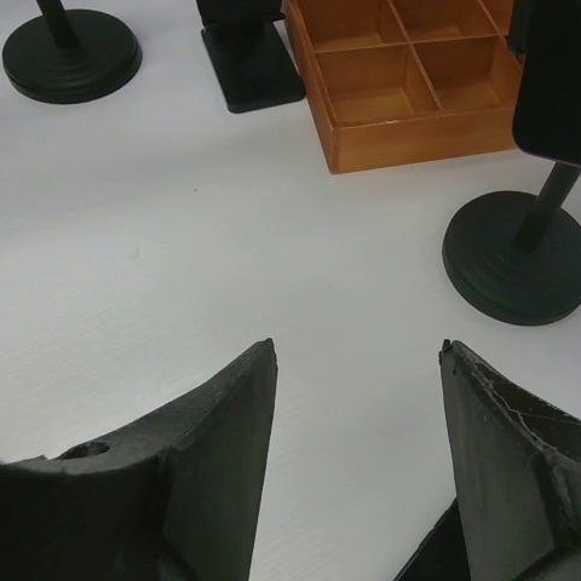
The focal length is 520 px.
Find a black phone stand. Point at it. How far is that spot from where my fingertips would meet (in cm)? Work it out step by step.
Where the fingertips would meet: pixel (358, 351), depth ≈ 15.0 cm
Black phone stand: pixel (73, 53), depth ≈ 44.6 cm
Ahead = object depth - fingertip depth = 44.6 - 15.0 = 29.6 cm
Right of the fingertips ≈ -24.9 cm
Down from the fingertips ≈ -22.2 cm
Straight-line distance = √(ahead² + right² + down²) = √(29.6² + (-24.9)² + (-22.2)²) = 44.6 cm
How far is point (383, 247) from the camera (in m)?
0.390
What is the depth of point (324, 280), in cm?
37.2
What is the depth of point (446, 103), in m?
0.469
